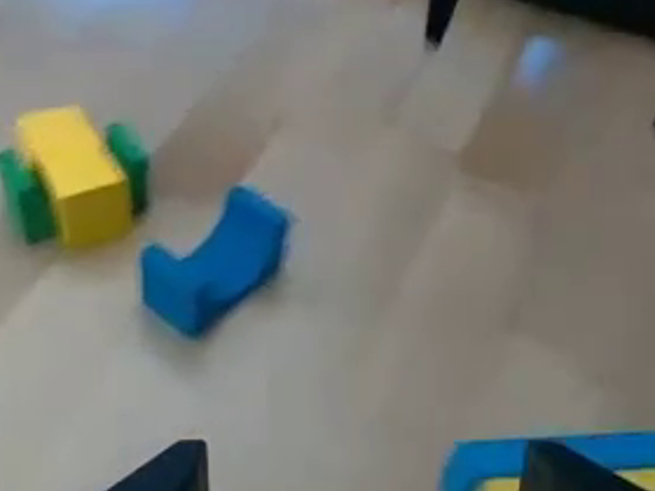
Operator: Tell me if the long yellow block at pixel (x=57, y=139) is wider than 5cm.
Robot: Nope.
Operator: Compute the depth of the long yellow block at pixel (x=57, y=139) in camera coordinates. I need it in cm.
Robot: ~33.3cm.
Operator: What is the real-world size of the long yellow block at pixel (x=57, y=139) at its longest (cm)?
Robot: ~6.7cm.
